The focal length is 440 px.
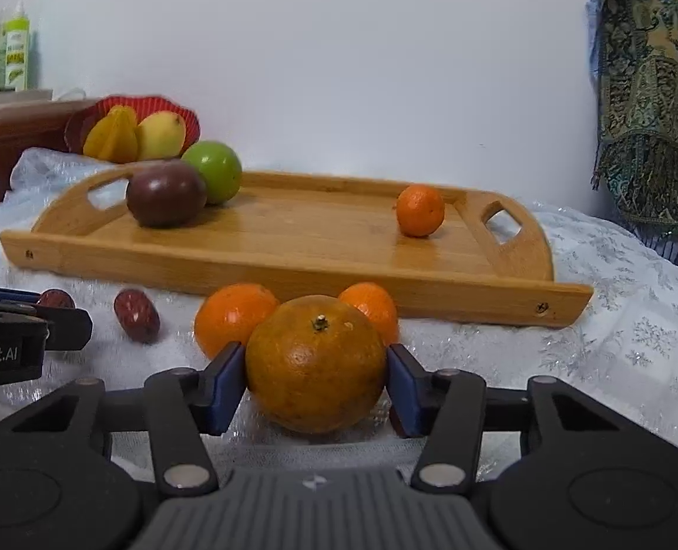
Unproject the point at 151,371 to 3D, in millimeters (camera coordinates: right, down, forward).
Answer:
(-85, 45, 184)

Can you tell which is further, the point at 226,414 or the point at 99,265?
the point at 99,265

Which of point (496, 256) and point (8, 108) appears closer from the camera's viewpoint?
point (496, 256)

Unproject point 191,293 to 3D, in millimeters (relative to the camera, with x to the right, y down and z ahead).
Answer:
(-83, 11, 238)

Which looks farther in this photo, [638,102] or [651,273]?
[638,102]

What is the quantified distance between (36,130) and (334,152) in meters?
0.50

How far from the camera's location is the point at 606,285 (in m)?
0.29

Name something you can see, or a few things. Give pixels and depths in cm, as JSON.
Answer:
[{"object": "dark plum", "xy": [165, 199], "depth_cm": 30.5}, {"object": "wooden tray", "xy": [321, 247], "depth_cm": 30.4}, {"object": "green apple", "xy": [216, 169], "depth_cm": 36.2}, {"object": "small tangerine", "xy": [420, 210], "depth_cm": 32.1}]

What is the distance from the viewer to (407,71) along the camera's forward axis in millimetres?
679

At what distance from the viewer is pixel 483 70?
66.7cm

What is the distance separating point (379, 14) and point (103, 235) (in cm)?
59.2

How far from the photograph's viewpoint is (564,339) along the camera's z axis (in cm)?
22.2

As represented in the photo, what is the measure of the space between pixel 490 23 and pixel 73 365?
2.511 ft

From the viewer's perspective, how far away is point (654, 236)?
59.0cm

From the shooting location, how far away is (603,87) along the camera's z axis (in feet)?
2.03

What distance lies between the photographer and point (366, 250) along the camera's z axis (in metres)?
0.31

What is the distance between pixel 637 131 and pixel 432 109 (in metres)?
0.35

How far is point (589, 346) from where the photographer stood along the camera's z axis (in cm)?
21.6
